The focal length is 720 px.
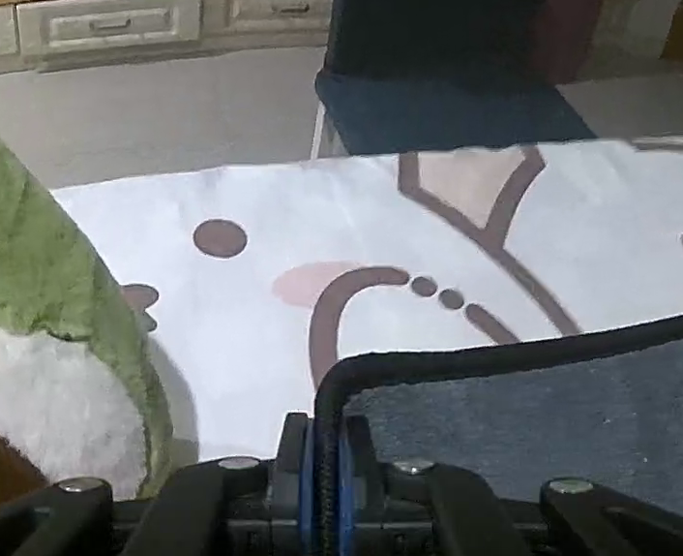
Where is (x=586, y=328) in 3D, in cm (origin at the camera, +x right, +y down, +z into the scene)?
(11.3, 2.4, 31.9)

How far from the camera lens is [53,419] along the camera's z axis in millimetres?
166

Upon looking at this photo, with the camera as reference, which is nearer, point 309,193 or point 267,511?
point 267,511

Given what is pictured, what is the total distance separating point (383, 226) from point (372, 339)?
0.071 m

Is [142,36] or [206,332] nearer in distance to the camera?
[206,332]

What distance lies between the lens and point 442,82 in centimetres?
108.2

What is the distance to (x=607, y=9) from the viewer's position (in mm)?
2138

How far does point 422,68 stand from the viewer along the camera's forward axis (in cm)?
109.3

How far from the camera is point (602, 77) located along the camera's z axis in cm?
216.3

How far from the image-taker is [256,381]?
27.6 cm

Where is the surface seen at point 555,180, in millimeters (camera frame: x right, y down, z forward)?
(122, -55, 398)

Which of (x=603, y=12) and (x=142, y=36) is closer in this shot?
(x=142, y=36)

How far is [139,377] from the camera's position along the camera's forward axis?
7.60 inches

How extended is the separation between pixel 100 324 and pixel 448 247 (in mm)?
200

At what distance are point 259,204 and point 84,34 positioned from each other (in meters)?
1.616

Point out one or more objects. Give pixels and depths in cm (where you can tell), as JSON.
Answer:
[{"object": "towel", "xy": [650, 429]}, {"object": "cartoon-cat cloth", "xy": [428, 235], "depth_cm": 34.9}]

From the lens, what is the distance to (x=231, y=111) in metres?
1.725

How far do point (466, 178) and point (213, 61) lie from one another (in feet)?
5.337
